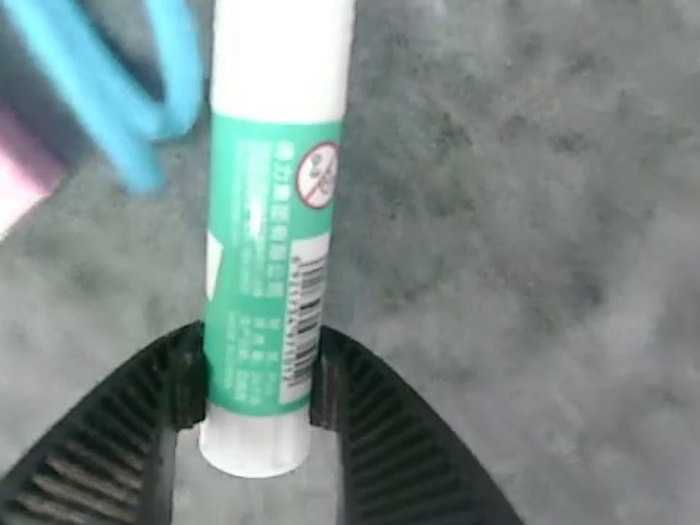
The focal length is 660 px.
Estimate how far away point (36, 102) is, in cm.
13.0
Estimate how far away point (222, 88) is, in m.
0.10
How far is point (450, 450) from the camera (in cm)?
9.6
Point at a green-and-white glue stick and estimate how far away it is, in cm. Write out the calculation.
Location: (272, 186)
Endpoints: (207, 210), (331, 216)
Apparent size = sqrt((331 - 207)**2 + (216 - 210)**2) = 124 px
Physical size ~ 2.1 cm
Distance from the camera = focal length * physical size / apparent size = 660 * 2.1 / 124 = 11.2 cm
